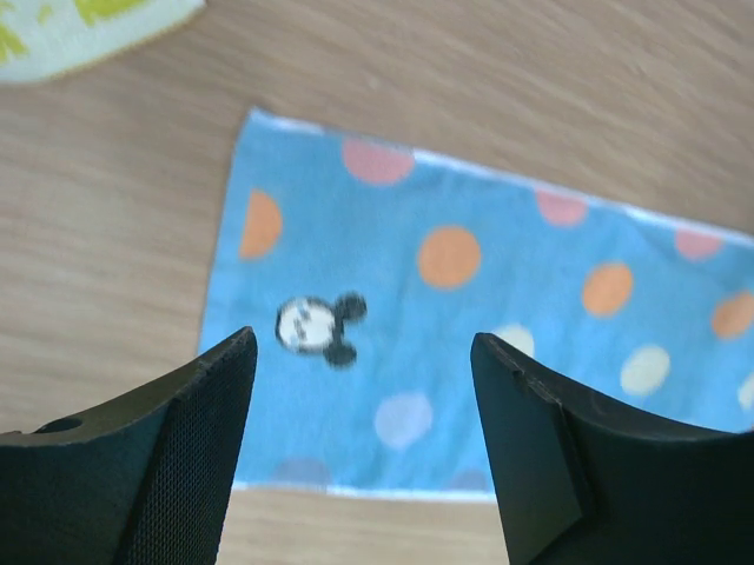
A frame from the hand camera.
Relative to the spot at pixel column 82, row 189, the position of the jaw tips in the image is lower.
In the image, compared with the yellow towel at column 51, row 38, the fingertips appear lower.
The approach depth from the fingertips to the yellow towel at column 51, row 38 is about 16.1 centimetres.
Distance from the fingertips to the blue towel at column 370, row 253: 15.8 centimetres.
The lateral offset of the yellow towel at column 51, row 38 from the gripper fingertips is 15.9 centimetres left.
